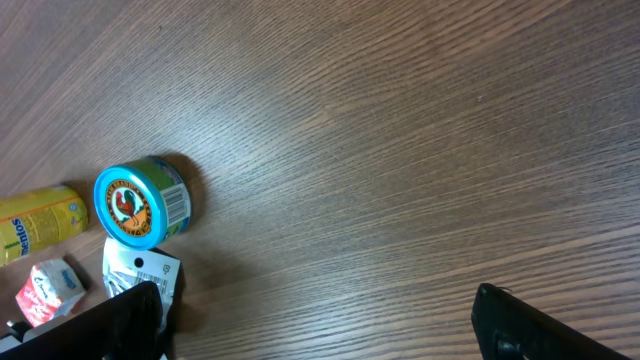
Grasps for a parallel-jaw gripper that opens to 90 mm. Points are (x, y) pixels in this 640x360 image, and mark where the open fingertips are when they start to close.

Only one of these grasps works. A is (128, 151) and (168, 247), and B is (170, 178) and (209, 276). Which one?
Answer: A

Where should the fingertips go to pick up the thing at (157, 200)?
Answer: [[131, 150], [175, 245]]

